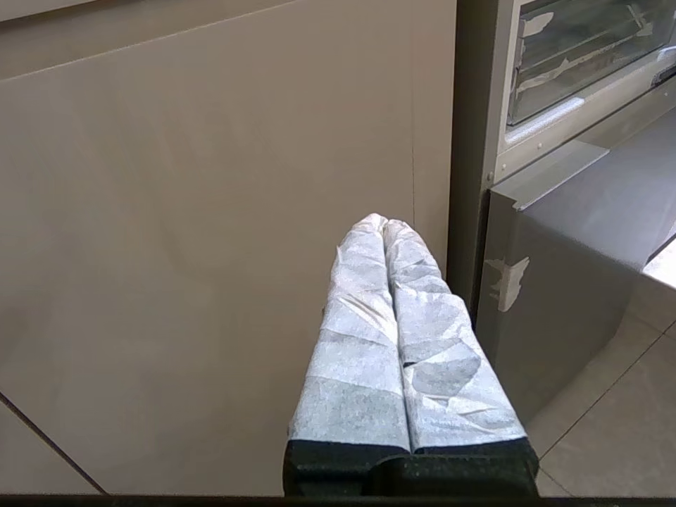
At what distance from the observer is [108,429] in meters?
0.462

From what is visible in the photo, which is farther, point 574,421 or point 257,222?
point 574,421

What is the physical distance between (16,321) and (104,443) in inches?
7.22

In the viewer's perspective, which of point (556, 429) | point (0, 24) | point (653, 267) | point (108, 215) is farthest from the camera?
point (653, 267)

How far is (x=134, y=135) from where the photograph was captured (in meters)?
0.341

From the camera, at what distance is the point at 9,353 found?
14.32 inches

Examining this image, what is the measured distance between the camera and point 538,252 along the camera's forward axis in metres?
0.668

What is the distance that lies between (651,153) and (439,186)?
1.451 ft

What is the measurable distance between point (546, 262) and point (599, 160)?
0.543ft

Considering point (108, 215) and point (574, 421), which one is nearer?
point (108, 215)

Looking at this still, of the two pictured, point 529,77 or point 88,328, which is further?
point 529,77

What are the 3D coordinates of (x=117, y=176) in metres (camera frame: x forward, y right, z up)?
(0.347, -0.167, 0.058)

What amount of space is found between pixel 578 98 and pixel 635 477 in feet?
2.963

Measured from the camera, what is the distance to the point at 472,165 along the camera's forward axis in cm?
61.1

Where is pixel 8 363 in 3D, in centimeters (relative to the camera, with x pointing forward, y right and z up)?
(36.7, -26.5, -8.9)

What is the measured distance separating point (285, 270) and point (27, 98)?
279 millimetres

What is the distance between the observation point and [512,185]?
617mm

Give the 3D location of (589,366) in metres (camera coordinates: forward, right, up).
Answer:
(1.261, 0.698, -0.314)

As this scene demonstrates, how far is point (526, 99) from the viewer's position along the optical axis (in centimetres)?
62.7

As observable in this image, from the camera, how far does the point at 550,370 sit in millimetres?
1027

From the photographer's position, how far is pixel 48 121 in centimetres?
30.4

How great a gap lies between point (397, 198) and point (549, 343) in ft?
1.868

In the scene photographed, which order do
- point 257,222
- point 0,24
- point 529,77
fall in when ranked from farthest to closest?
point 529,77
point 257,222
point 0,24
